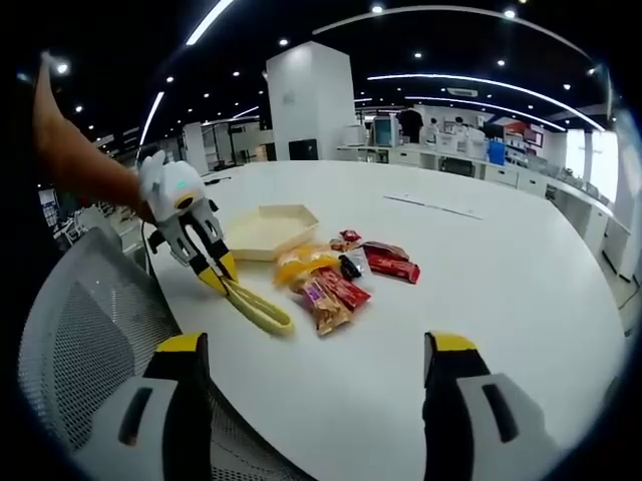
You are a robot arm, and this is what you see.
Guess how far the spot at (327, 71) is from the lens.
1. 4.4ft 2. 8.1ft
=> 2. 8.1ft
depth from camera for the spot at (323, 153)
1. 20.0ft 2. 9.6ft 3. 4.6ft
=> 2. 9.6ft
I'd like the distance from the camera to the spot at (339, 309).
1. 0.7ft 2. 1.5ft
=> 1. 0.7ft
Going by depth from the camera, is the spot at (328, 170) the nearer one relative to the spot at (345, 72)?
1. Yes 2. No
=> 1. Yes
The spot at (470, 150) is how far from the camera?
1. 2.2ft 2. 3.6ft 3. 5.7ft 4. 1.4ft
=> 3. 5.7ft
